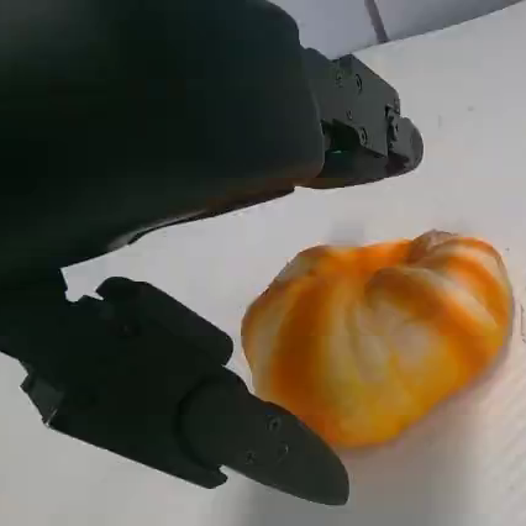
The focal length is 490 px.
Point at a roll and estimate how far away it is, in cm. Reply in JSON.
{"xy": [387, 335], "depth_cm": 16.5}
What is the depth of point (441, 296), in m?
0.17
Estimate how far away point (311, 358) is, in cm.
16.3
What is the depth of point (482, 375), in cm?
18.8
